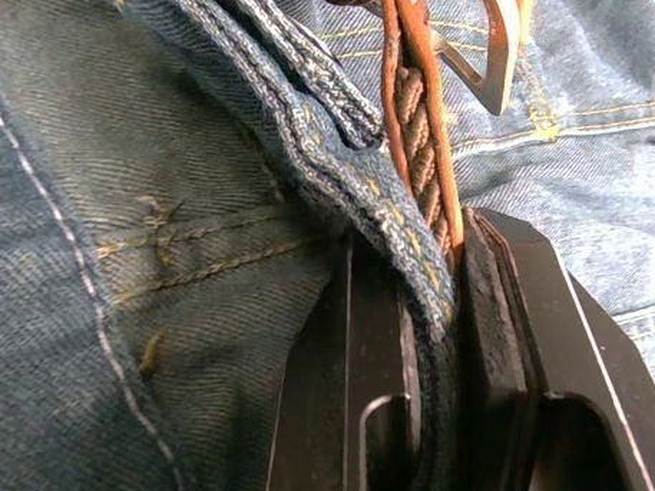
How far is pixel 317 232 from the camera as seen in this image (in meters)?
0.10

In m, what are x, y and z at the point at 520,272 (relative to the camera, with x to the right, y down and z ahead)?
(0.024, 0.003, 0.069)

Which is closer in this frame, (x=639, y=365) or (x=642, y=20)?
(x=639, y=365)

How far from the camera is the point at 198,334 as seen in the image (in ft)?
0.29

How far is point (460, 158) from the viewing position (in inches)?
5.07

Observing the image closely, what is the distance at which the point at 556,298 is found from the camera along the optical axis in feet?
0.22

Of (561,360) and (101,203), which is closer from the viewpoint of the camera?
(561,360)

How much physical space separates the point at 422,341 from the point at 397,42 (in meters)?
0.04

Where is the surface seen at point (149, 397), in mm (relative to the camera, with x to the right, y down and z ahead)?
(-25, 21, 81)

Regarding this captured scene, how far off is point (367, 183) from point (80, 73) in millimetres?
58

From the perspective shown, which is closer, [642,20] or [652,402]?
[652,402]

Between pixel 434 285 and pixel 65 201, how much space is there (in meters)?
0.06

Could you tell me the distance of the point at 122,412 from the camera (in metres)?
0.08

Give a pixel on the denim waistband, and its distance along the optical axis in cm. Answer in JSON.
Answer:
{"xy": [396, 226], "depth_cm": 6.9}

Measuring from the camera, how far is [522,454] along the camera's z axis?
6.1 cm

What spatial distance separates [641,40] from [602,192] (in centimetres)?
10.8

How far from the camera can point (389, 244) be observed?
0.07 meters

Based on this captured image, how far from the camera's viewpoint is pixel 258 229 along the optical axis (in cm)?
10.0
